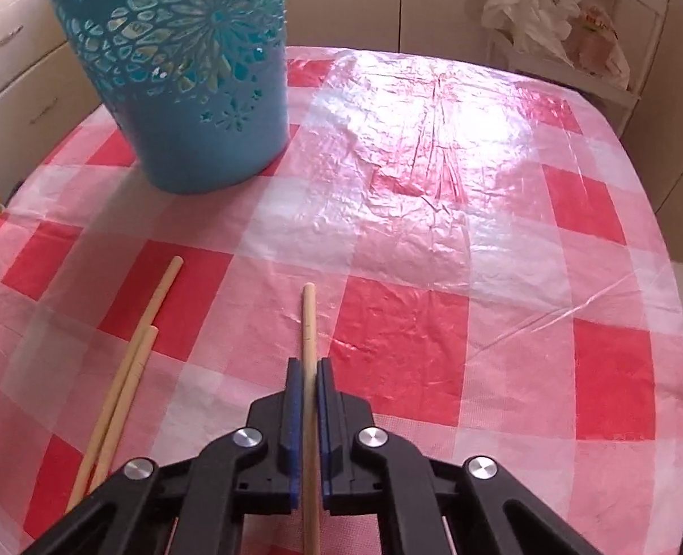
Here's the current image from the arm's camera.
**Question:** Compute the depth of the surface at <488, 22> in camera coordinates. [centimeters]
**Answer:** It's roughly 58.3 cm from the lens.

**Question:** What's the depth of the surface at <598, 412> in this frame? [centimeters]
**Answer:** It's 11.3 cm away.

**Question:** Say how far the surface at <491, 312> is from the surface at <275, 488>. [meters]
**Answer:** Just about 0.116 m.

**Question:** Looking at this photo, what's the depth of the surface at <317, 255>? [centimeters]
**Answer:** Roughly 16.1 cm.

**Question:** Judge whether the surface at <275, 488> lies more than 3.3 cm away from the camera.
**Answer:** yes

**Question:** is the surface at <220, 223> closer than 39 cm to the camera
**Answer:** yes

